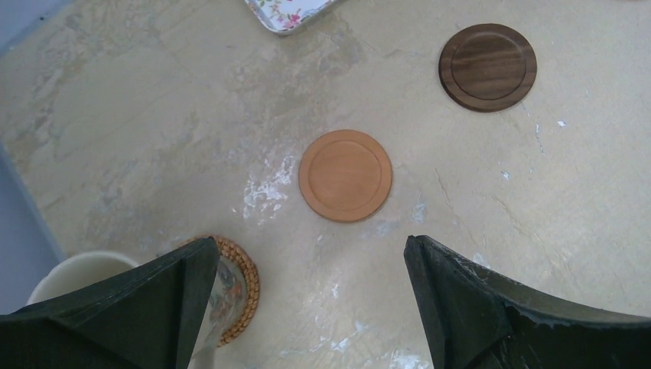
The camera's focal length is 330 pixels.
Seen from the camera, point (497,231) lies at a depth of 11.8 inches.
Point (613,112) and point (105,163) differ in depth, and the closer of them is point (613,112).
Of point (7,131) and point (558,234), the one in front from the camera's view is point (558,234).
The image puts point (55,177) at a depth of 14.4 inches.
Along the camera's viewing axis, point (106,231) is 13.8 inches out.
